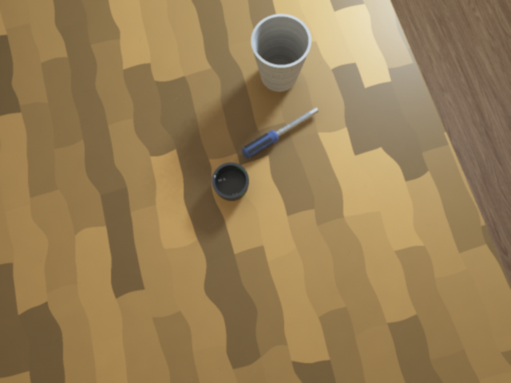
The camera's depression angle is 76°.
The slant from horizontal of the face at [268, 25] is 82°.
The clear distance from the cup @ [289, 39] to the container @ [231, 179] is 11 cm.
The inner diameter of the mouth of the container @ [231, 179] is 4 cm.
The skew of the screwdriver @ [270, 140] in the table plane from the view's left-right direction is 33°.
